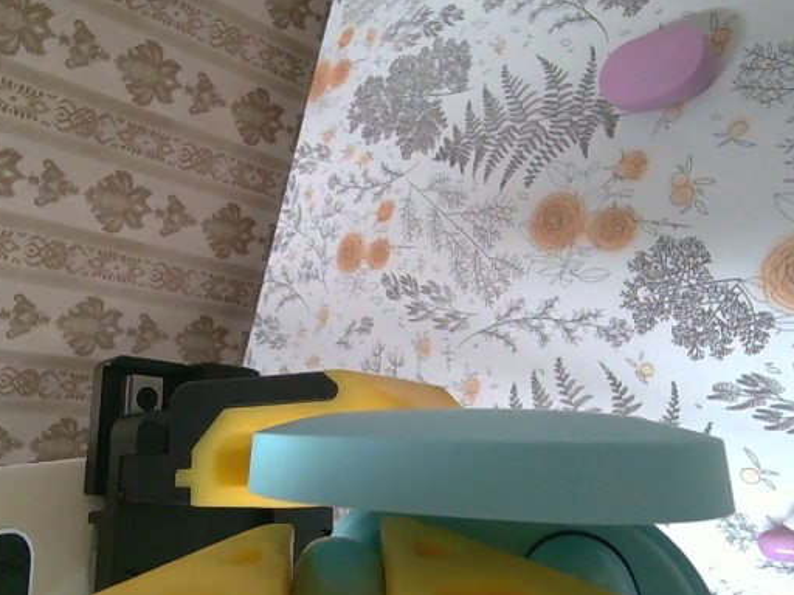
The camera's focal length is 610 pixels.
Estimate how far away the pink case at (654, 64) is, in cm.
35.6
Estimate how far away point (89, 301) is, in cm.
66.7
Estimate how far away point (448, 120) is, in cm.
50.2
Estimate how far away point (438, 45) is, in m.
0.525
